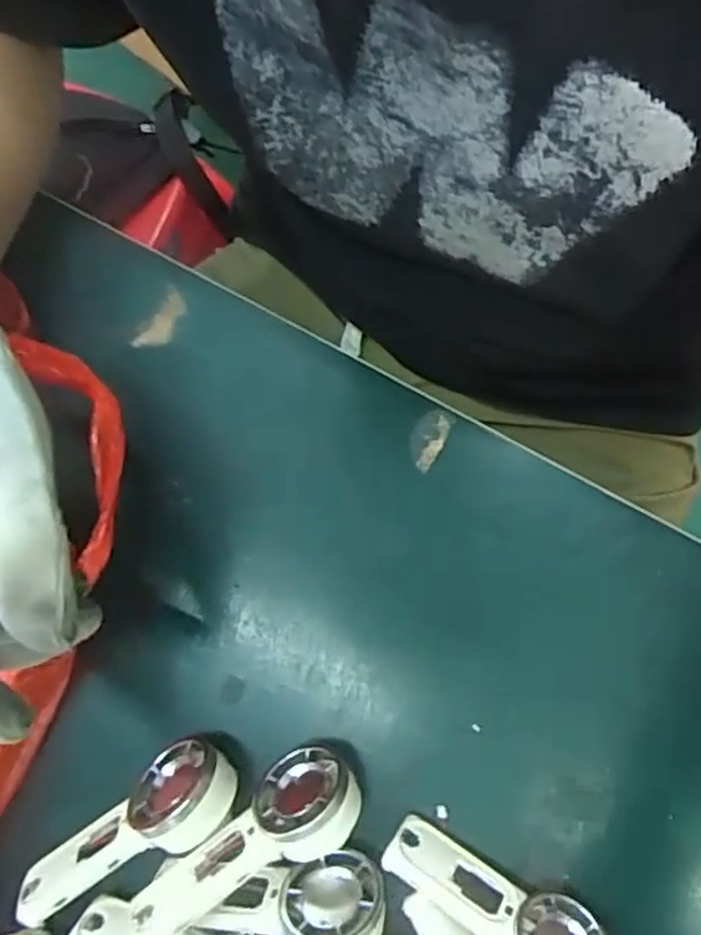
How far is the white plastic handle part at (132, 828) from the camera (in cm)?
27.8
